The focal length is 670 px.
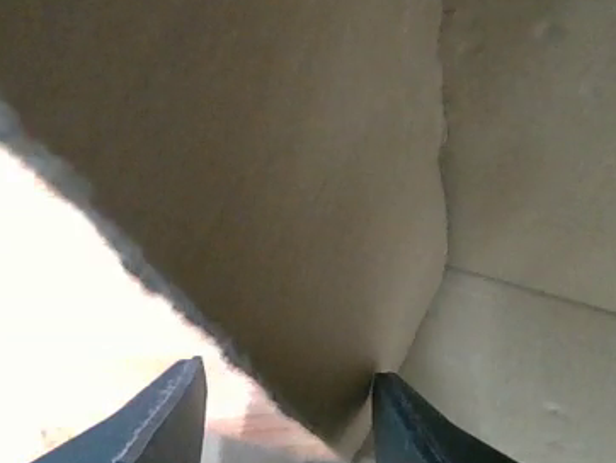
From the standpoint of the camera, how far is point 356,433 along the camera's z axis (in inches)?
6.43

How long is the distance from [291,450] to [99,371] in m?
0.06

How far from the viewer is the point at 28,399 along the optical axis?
0.19 m

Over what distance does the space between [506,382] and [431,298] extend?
3.0cm

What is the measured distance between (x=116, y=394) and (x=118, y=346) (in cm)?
1.5

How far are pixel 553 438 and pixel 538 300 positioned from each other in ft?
0.12

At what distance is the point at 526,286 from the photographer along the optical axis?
185 mm

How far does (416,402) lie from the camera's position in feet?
0.39

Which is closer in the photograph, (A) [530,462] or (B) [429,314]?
(A) [530,462]

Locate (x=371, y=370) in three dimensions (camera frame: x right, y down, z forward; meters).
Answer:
(0.015, 0.033, 0.157)

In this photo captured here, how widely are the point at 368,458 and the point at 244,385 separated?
0.130 feet

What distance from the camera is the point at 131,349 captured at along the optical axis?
7.53 inches

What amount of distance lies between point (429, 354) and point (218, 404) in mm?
59

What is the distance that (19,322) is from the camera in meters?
0.20

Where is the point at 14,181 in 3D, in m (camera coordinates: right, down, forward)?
(-0.102, -0.017, 0.230)

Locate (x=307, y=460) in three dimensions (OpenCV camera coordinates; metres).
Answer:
(0.000, 0.060, 0.169)

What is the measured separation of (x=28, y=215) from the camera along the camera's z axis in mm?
221

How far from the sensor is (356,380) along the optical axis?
151 millimetres

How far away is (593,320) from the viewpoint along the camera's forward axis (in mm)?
177

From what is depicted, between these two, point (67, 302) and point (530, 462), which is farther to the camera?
point (67, 302)
